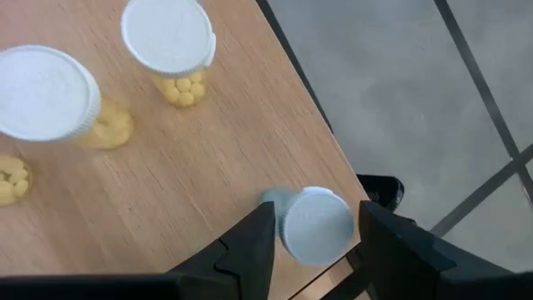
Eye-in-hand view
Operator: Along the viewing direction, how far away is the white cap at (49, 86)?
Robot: 7.8 cm.
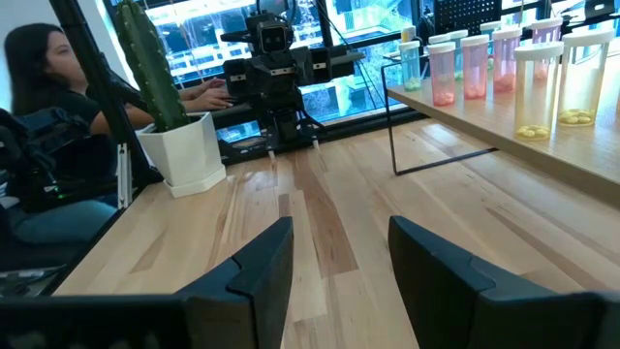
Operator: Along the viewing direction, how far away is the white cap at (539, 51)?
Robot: 18.9 cm.
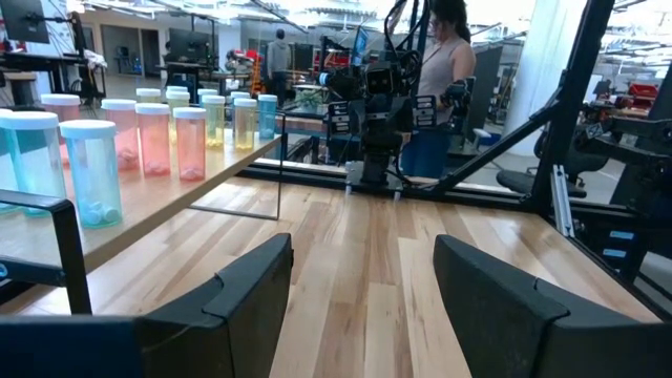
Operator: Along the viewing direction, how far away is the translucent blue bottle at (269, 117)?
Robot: 50.2 cm.
